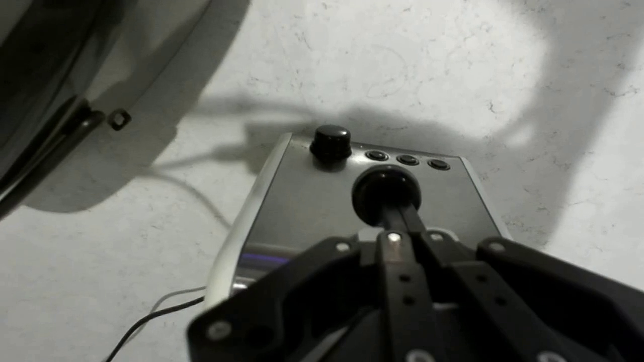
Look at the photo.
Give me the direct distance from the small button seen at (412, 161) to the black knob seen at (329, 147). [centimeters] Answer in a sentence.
The distance from the small button seen at (412, 161) to the black knob seen at (329, 147) is 6.0 cm.

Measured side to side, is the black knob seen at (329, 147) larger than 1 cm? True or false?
true

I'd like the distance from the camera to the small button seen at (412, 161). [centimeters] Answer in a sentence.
Looking through the camera, the small button seen at (412, 161) is about 25.9 cm away.

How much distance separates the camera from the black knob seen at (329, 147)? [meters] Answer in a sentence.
The distance between the lens and the black knob seen at (329, 147) is 0.249 m.

